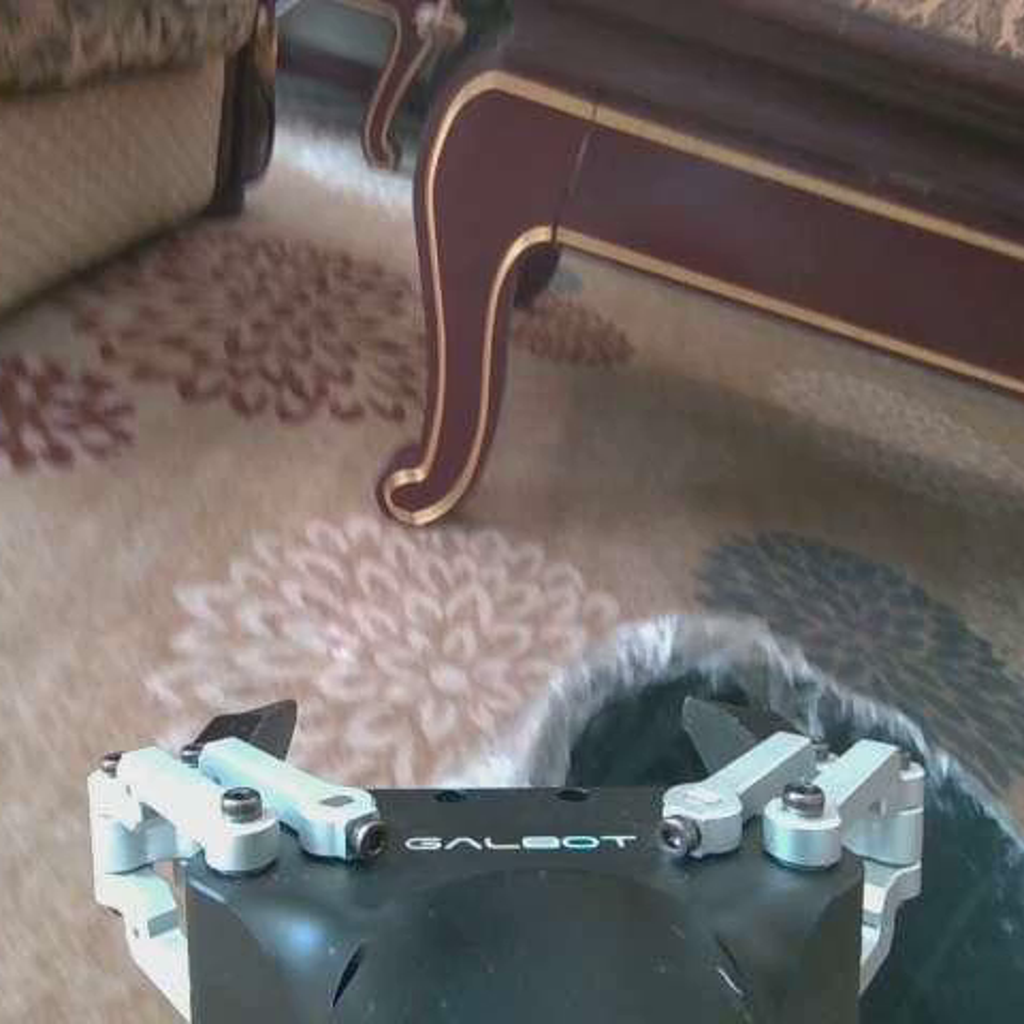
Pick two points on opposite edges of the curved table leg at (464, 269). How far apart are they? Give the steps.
Real span: about 38.2 cm
Edge pixels: (388, 513), (519, 97)
Span in pixels = sqrt((519 - 388)^2 + (513 - 97)^2) = 436 px
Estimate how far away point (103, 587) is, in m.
0.656
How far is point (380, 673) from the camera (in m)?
0.662
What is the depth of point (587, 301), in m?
1.504
